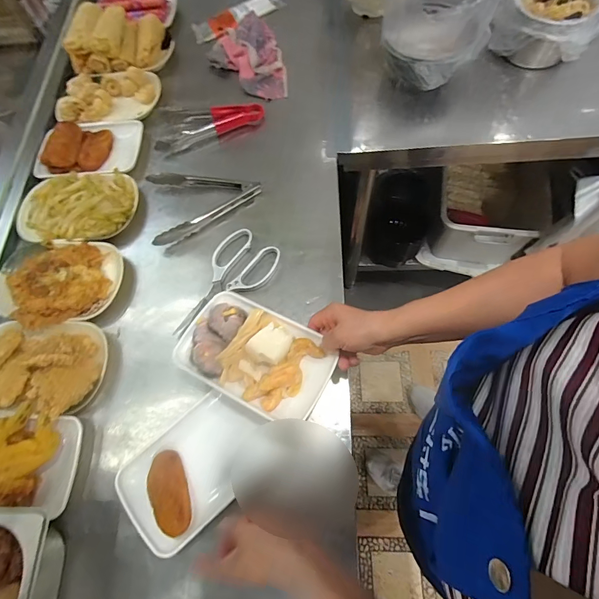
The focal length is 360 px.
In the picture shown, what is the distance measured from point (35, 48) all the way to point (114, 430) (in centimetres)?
106.7

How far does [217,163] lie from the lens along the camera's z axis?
76.3 cm

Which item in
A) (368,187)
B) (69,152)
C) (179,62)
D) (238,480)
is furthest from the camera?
(368,187)

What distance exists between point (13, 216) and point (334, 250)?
0.635m

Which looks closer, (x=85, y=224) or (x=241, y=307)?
(x=241, y=307)

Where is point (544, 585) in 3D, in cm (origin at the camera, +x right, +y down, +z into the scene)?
(12.2, 14.3, 17.5)

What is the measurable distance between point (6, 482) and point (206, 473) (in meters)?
0.262

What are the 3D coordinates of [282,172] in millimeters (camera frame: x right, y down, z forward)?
(-38, -280, 793)

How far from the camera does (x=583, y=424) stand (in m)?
0.193

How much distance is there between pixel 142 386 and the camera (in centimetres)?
53.3

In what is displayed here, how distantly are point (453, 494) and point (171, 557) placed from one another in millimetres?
377

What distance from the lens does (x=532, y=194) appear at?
4.018 ft

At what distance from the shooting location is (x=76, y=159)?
2.315ft

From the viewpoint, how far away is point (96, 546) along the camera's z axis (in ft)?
1.564

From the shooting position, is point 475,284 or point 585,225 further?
point 585,225

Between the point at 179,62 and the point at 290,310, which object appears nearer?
the point at 290,310

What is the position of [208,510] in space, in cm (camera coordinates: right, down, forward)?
(-11.9, 27.7, 45.8)

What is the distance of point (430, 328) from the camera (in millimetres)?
411

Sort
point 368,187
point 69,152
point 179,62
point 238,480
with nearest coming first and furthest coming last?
1. point 238,480
2. point 69,152
3. point 179,62
4. point 368,187

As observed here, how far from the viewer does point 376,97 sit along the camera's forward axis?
0.750m

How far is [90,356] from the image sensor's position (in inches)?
21.82

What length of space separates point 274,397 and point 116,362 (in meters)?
0.273

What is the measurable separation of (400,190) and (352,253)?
10.48 inches
